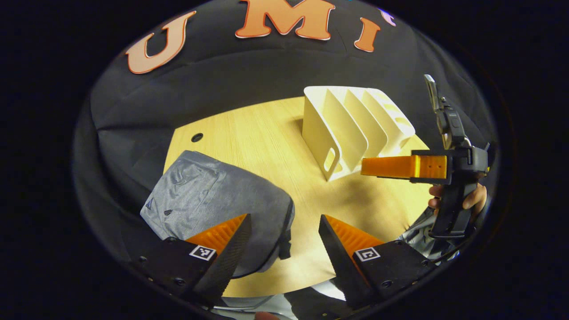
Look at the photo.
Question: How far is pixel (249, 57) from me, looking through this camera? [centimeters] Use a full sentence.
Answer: Relative to the camera, pixel (249, 57) sits at a depth of 37.2 cm.

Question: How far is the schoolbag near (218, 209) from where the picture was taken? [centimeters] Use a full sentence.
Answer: The distance from the camera to the schoolbag near (218, 209) is 29.3 cm.

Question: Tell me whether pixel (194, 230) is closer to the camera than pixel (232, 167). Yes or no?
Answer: yes

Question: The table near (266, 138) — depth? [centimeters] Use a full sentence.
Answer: Looking through the camera, the table near (266, 138) is about 48.4 cm away.

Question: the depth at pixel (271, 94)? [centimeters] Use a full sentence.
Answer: From where the picture was taken, pixel (271, 94) is about 59.3 cm away.

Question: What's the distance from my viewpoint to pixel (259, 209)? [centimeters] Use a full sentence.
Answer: The depth of pixel (259, 209) is 29.9 cm.

